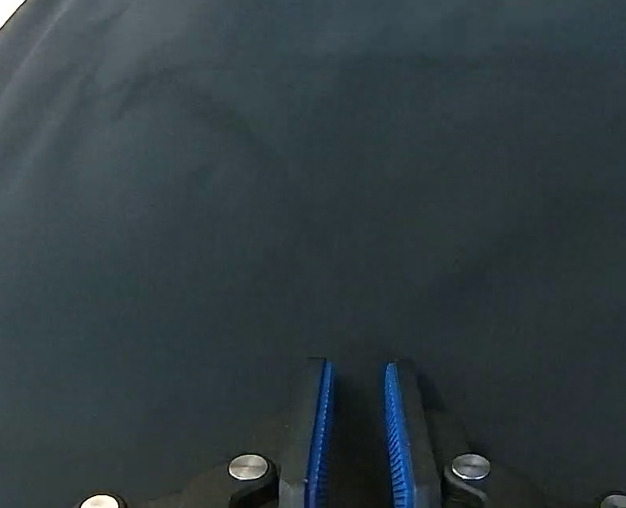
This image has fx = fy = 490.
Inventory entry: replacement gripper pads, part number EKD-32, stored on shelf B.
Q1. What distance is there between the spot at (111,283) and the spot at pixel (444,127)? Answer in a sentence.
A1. The spot at (111,283) and the spot at pixel (444,127) are 12.7 cm apart.

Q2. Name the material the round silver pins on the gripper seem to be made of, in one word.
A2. Metal

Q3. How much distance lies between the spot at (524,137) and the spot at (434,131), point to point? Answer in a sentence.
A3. The real-world distance between the spot at (524,137) and the spot at (434,131) is approximately 3.0 cm.

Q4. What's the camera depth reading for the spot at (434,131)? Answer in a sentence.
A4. The distance between the lens and the spot at (434,131) is 15.5 cm.

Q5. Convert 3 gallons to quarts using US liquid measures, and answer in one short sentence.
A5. Three US gallons equal 12 quarts.

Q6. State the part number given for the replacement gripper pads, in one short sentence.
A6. The part number is EKD-32.

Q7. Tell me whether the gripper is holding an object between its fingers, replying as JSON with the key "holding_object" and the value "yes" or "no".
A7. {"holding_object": "no"}

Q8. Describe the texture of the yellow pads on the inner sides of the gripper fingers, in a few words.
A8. The pads are blue, and ridged.

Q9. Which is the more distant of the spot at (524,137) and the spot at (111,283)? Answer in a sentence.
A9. Of the spot at (524,137) and the spot at (111,283), the one sitting further away is the spot at (111,283).

